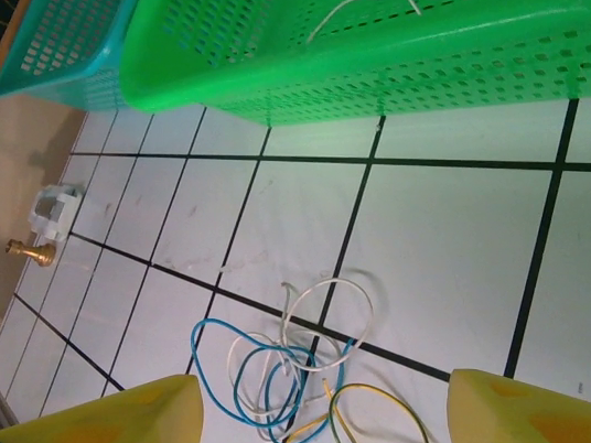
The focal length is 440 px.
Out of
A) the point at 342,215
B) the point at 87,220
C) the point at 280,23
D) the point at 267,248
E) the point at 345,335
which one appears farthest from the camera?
the point at 87,220

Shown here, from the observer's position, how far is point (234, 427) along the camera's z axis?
25.5cm

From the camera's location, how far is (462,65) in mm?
160

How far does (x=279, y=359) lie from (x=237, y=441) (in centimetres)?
5.4

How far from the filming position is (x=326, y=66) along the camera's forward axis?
15.2cm

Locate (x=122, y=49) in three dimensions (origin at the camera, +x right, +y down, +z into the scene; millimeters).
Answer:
(-114, -114, 295)

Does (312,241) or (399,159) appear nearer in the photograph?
(399,159)

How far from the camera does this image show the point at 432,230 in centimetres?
21.1

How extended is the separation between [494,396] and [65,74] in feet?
1.213

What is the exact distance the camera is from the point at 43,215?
21.08 inches

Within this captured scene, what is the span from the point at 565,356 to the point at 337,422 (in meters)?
0.109

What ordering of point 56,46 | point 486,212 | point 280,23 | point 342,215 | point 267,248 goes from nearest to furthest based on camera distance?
point 486,212
point 342,215
point 267,248
point 280,23
point 56,46

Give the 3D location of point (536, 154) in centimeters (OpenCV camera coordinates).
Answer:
(10.7, -3.0, 19.0)

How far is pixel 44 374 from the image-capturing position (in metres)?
0.445

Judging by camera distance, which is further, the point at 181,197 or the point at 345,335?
the point at 181,197

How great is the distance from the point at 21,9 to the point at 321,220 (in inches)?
23.78

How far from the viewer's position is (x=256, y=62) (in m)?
0.177

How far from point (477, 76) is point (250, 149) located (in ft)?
0.643

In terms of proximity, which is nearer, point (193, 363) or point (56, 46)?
point (193, 363)

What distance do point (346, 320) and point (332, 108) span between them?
11.6 centimetres

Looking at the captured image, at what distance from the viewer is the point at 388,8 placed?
0.903 ft

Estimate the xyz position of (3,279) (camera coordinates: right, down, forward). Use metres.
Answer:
(-0.420, 0.084, 0.636)

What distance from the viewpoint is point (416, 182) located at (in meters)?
0.227
